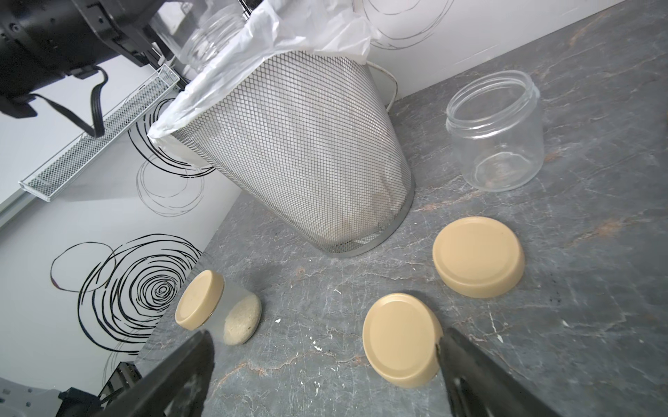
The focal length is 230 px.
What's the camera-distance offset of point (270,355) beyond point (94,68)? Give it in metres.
0.129 m more distance.
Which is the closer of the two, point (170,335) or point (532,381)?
Closer: point (532,381)
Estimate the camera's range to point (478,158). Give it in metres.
Approximately 0.261 m.
